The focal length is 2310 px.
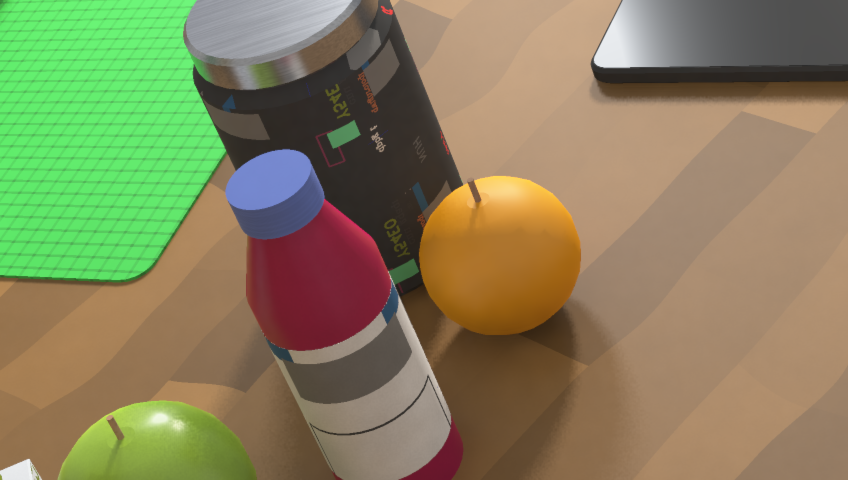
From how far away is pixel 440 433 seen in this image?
81.8 centimetres

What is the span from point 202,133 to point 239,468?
0.27m

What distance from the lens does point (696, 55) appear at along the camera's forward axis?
3.143 ft

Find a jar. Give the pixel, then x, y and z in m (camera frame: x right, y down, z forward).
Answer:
[329,109], at (-0.035, -0.048, 0.850)

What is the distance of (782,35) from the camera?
95.0cm

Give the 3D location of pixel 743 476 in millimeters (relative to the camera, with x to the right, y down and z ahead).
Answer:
(109, 80, 784)

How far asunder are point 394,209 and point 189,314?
115mm

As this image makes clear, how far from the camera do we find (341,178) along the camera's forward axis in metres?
0.87

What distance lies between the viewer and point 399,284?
0.90m

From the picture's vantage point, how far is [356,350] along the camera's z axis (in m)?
0.78

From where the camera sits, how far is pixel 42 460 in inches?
35.77

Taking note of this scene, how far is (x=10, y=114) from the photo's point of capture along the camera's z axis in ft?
3.64

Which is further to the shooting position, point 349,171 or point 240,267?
point 240,267

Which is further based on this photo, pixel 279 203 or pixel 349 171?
pixel 349 171

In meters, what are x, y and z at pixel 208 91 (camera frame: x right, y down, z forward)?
(-0.081, -0.056, 0.865)

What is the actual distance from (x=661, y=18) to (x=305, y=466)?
26.4 cm

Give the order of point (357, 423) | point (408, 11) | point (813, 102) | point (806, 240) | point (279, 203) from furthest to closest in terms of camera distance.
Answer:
point (408, 11) → point (813, 102) → point (806, 240) → point (357, 423) → point (279, 203)

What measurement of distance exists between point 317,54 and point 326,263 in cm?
10.8
